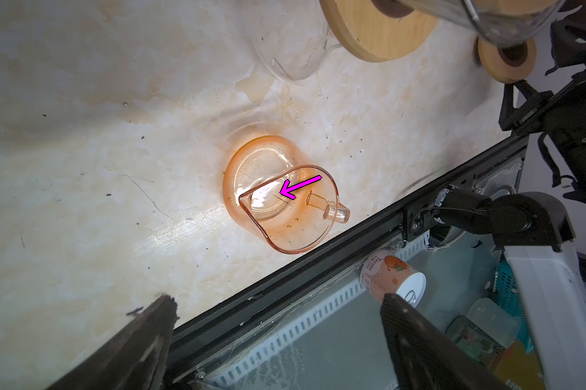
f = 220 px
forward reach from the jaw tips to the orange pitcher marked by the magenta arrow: 0.178 m
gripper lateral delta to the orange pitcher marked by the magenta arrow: right 0.010 m
